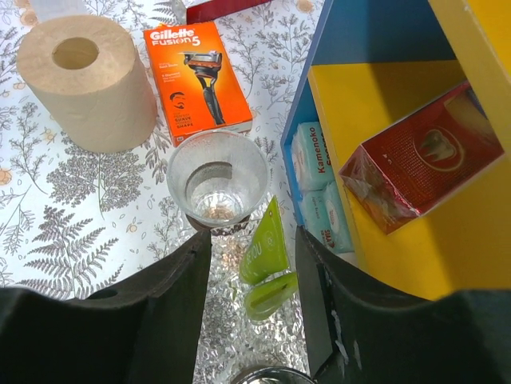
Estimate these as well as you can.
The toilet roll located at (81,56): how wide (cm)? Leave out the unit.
10

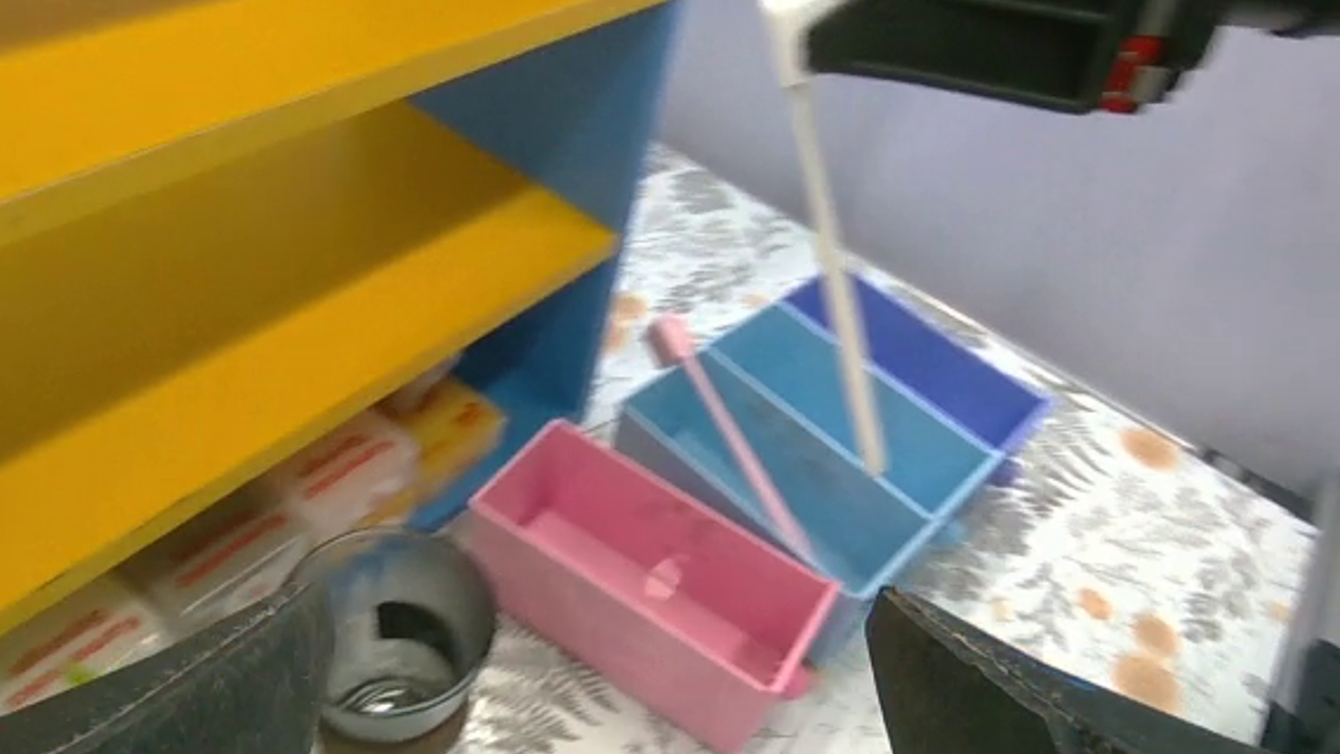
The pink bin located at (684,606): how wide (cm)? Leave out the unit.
10

